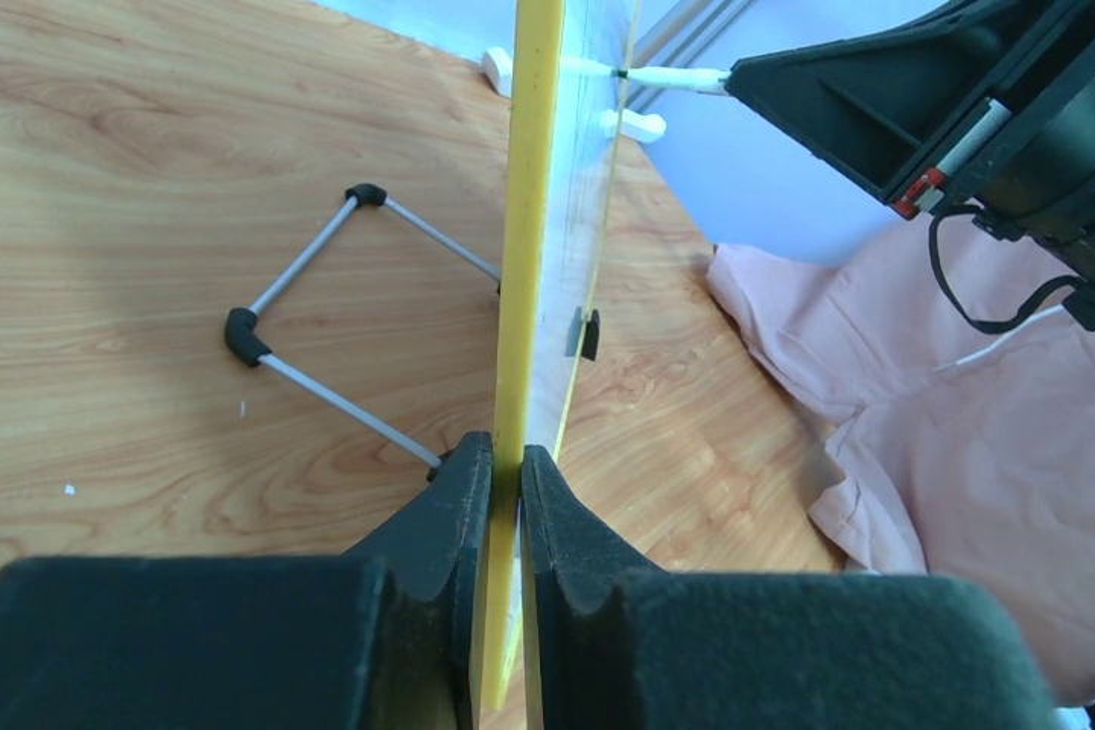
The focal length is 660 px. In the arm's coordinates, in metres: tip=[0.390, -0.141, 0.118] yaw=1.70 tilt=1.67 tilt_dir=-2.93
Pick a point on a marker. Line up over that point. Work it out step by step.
Marker: pixel (688, 79)
Spot straight below the gripper: (298, 626)
Gap right in the image: about 0.049 m
Gap up in the image: about 0.197 m
Image right, in the arm's axes = (cos(yaw), sin(yaw)) = (cos(1.70), sin(1.70)) = (-0.129, 0.992)
Image up, in the arm's axes = (-sin(yaw), cos(yaw)) = (-0.992, -0.129)
Move = gap right * image right + gap up * image up = 0.049 * (-0.129, 0.992) + 0.197 * (-0.992, -0.129) = (-0.202, 0.023) m
Goal = tip + move = (0.390, -0.141) + (-0.202, 0.023) = (0.188, -0.118) m
Length of the move = sqrt((-0.202)^2 + 0.023^2) = 0.203 m
Lined up already (within 0.02 m)? 0.203 >= 0.02, so no
